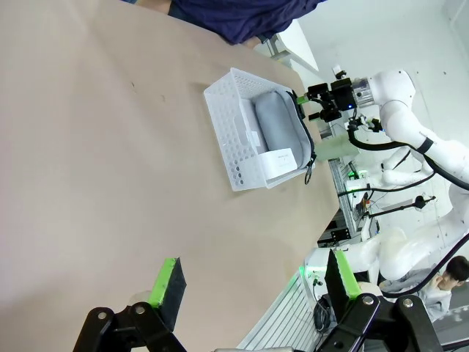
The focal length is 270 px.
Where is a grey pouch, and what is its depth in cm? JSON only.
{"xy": [279, 114], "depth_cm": 58.1}
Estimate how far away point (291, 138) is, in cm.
58.2
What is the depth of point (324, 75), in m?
2.636
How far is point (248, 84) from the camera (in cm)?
51.4
